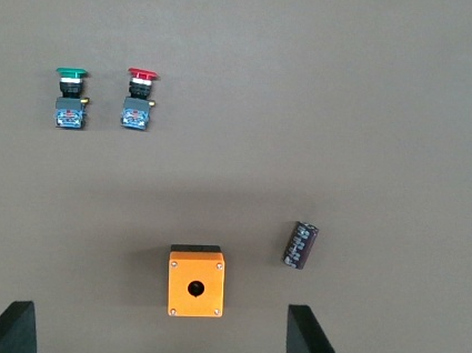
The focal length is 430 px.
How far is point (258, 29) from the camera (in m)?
0.584
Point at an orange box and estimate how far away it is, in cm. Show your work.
Pixel: (197, 268)
Edge pixels: (195, 315), (197, 245)
Apparent size = √((197 − 195)² + (315 − 245)²) = 70 px
Physical size ≈ 9.3 cm
Depth = focal length × physical size ÷ apparent size = 430 × 9.3 ÷ 70 = 57.1 cm
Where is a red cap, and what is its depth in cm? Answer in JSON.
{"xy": [140, 73], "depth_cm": 56.5}
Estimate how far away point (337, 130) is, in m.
0.605
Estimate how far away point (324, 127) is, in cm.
60.4
